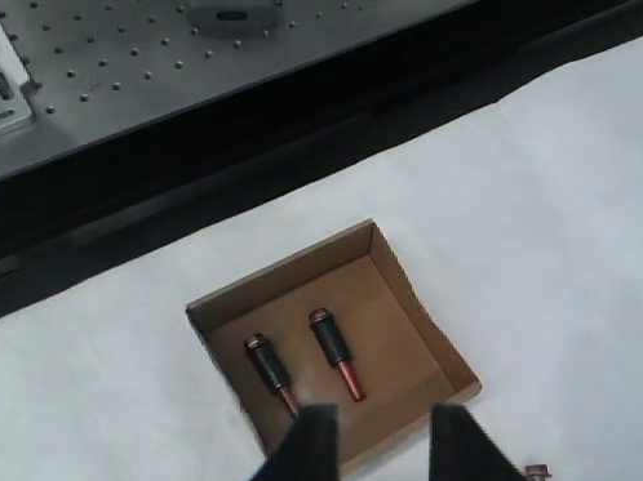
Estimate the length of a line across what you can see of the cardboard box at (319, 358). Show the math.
Actual size ~ 14.5 cm
Edges: (240, 403), (419, 302)
Size in the image = sqrt((419 - 240)**2 + (403 - 302)**2) = 206 px
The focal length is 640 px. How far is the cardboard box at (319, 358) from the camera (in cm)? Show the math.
Depth = focal length * actual size / size in the image = 640 * 14.5 / 206 = 45.0 cm
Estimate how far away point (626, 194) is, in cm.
55.4
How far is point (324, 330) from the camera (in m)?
0.460
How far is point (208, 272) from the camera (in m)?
0.482
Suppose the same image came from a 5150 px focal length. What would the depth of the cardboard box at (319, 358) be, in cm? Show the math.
Depth = focal length * actual size / size in the image = 5150 * 14.5 / 206 = 362.5 cm
